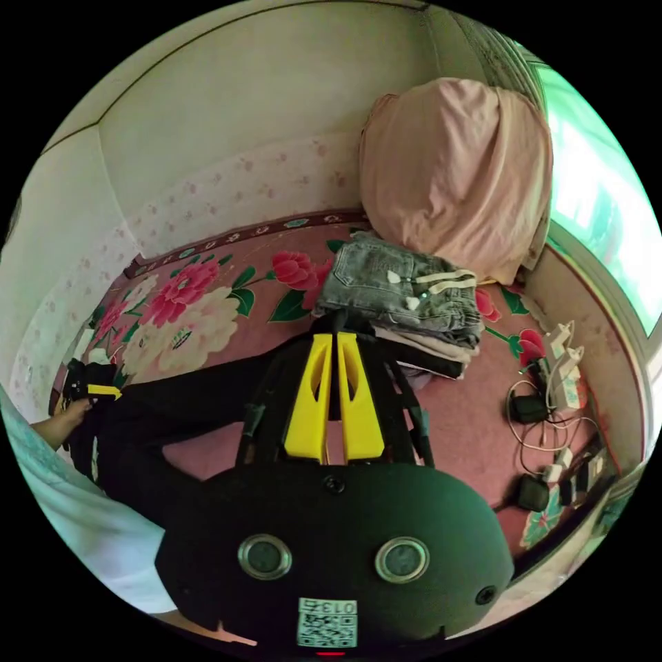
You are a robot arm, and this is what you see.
Let me check the distance from point (325, 205) to point (325, 184). Use inches.
6.2 inches
Please verify whether the lens is less than 68 inches from point (325, 184). Return a boolean.
True
Estimate the distance that separates point (261, 180) and point (283, 216). Use inches.
12.5 inches
Depth to point (261, 180), please. Use inches.
40.9 inches
Going by depth from the camera, is point (228, 347) the nearer one relative to point (225, 221)? Return a boolean.
True
From point (228, 347), how far is point (225, 221), in inches?
49.6 inches
between point (446, 445) and point (283, 216) which is further from camera
Point (283, 216)
distance camera point (325, 205)
Use inches.
47.8 inches
